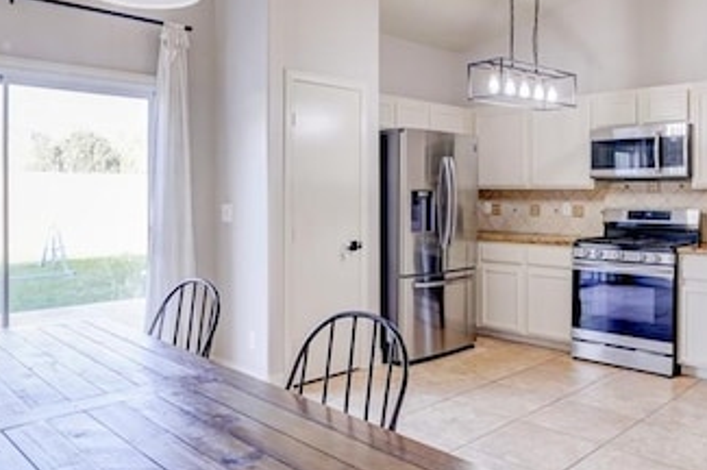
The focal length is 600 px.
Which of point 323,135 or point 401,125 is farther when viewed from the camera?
point 401,125

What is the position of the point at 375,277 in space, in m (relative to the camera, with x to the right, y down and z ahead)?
(0.18, 0.32, 4.76)

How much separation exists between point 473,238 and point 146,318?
2713mm

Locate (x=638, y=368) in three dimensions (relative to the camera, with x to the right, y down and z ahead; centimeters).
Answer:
(212, 98, 448)

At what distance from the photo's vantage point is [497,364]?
4.74 metres

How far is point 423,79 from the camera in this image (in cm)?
594

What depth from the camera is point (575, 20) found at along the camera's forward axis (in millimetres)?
5339

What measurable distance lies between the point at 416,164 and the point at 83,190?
2.43 meters

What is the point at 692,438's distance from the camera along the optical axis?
330 cm

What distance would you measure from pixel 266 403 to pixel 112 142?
123 inches

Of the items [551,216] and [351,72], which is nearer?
[351,72]

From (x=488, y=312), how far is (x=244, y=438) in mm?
4278

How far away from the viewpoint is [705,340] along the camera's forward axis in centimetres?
420

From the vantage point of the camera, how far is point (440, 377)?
4.42 metres

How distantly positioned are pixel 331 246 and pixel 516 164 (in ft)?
6.92

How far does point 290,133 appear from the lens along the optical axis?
412cm

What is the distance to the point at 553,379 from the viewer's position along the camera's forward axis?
4.33 meters

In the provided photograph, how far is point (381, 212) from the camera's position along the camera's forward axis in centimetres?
487

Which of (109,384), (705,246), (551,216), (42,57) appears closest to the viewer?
(109,384)

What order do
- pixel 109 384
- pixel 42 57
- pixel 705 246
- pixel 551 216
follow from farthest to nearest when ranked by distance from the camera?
pixel 551 216
pixel 705 246
pixel 42 57
pixel 109 384

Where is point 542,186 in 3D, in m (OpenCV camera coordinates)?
(1.70, -0.45, 5.33)

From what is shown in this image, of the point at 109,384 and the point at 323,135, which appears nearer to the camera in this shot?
the point at 109,384

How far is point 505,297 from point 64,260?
353cm
